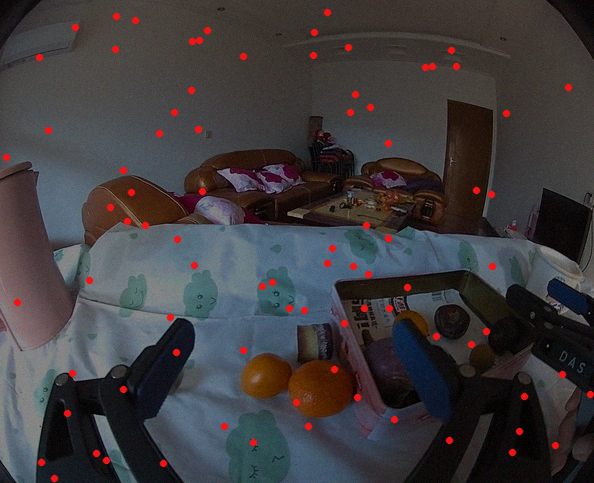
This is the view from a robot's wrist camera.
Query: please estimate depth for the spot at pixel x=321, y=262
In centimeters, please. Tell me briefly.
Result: Close to 28.4 centimetres.
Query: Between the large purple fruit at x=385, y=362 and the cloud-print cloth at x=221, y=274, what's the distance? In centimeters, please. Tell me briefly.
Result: About 21.1 centimetres, straight-line.
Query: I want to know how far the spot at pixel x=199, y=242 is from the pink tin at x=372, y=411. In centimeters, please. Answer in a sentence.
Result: I get 27.3 centimetres.
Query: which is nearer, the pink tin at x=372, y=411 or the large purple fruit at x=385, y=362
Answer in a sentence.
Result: The pink tin sits closer.
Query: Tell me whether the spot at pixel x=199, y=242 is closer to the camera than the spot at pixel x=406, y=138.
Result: yes
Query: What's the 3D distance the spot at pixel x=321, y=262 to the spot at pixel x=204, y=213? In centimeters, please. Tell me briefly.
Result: About 113.9 centimetres, straight-line.
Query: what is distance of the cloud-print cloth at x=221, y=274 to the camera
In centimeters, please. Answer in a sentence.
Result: It's 27.8 centimetres away.
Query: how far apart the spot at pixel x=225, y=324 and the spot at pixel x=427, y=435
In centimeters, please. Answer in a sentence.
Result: My estimate is 21.8 centimetres.
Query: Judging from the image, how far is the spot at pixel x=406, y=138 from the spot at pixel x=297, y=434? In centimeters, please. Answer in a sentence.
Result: They're about 446.7 centimetres apart.
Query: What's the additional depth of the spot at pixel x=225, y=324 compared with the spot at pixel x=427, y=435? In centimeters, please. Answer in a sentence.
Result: Depth difference is 11.7 centimetres.
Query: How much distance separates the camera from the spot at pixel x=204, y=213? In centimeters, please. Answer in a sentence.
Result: I'd say 126.7 centimetres.
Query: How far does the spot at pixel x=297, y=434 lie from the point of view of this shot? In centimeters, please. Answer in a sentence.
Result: It's 12.7 centimetres away.
